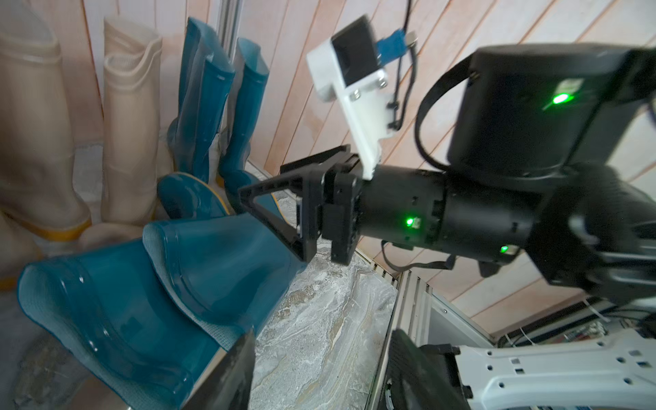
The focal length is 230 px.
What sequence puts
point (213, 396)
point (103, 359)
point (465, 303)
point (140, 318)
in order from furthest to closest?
point (465, 303)
point (140, 318)
point (103, 359)
point (213, 396)

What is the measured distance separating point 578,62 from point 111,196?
43.3cm

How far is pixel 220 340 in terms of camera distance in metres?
0.225

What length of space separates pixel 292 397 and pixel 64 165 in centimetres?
39.8

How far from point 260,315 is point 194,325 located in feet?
0.221

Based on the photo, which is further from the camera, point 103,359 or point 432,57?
point 432,57

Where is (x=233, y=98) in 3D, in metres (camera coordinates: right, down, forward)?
(-0.161, -0.189, 0.415)

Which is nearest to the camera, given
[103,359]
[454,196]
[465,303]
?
[454,196]

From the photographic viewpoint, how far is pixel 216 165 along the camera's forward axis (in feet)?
1.775

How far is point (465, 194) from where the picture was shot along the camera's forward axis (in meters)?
0.148

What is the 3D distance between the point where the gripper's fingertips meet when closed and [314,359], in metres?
0.337

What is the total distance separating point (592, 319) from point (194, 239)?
720 mm

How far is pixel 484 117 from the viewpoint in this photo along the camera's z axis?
4.72 inches

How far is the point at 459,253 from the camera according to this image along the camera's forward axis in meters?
0.158

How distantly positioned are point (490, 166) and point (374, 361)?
411 millimetres

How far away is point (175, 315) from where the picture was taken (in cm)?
22.6

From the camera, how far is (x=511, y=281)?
0.535m

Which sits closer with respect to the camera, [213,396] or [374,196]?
[213,396]

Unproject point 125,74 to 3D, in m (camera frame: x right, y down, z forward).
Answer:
(-0.183, -0.119, 0.214)

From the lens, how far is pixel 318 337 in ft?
1.333

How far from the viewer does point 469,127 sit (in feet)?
0.418

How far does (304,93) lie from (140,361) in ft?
1.841

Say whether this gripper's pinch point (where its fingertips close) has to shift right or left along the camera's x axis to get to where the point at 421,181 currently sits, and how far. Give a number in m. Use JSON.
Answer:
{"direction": "right", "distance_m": 0.068}

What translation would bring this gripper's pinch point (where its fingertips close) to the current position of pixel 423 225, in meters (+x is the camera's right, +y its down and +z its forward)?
(0.068, -0.041, 0.059)

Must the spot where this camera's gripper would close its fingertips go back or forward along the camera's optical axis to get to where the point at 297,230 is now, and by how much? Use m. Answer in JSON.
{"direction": "forward", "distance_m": 0.079}

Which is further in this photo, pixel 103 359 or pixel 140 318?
pixel 140 318

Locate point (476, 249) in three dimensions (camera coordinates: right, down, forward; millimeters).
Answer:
(102, 25, 151)
